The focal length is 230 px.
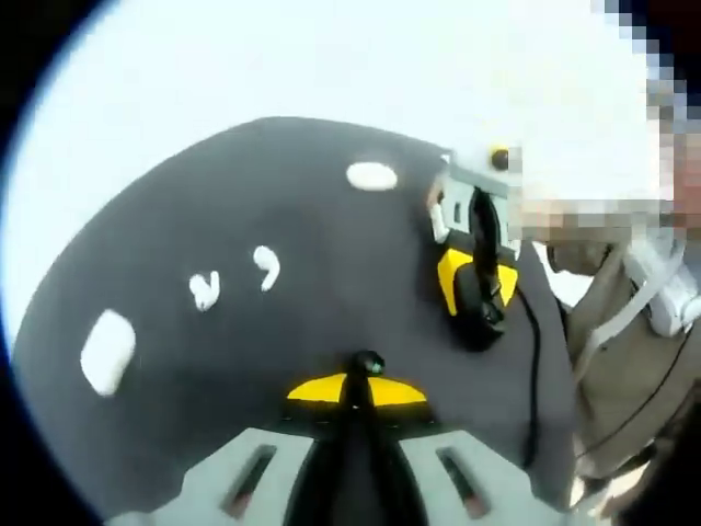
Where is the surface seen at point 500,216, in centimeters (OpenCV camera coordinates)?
(13.4, -5.0, 18.5)

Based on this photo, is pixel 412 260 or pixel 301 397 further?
pixel 412 260

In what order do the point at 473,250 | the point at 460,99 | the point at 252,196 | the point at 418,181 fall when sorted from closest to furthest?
the point at 473,250 < the point at 252,196 < the point at 418,181 < the point at 460,99

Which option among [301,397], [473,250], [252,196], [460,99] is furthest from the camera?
[460,99]

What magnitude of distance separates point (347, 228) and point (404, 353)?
12.7cm

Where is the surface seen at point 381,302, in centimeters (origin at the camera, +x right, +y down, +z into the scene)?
(1.7, 2.4, 16.3)

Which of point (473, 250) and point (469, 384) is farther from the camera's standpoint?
point (473, 250)

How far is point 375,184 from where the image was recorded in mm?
267

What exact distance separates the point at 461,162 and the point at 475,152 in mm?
17

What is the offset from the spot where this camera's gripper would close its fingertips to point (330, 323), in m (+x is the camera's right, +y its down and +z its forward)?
(-0.015, -0.015, 0.022)

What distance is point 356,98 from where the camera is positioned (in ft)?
1.704

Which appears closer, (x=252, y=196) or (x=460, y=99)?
(x=252, y=196)

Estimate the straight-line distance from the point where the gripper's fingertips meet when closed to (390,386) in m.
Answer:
0.035

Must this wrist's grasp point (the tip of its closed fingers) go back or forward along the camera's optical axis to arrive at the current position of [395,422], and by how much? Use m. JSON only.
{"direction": "back", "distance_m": 0.058}

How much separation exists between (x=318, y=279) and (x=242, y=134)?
0.469m

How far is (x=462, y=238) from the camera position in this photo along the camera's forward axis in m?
0.174

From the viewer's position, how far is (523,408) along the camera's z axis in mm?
113

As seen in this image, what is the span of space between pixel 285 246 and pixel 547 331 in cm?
25.9

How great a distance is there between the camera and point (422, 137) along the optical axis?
1.867 ft

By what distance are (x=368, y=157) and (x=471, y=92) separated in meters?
0.406

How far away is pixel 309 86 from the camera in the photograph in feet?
1.656

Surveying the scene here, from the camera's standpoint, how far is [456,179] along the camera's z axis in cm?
19.4

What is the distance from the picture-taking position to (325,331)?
0.142m

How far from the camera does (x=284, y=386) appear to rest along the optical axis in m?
0.113

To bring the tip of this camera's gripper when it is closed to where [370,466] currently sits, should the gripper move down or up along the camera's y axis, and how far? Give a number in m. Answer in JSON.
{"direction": "down", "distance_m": 0.048}

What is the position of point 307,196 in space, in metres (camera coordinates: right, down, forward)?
(-0.057, -0.082, 0.249)
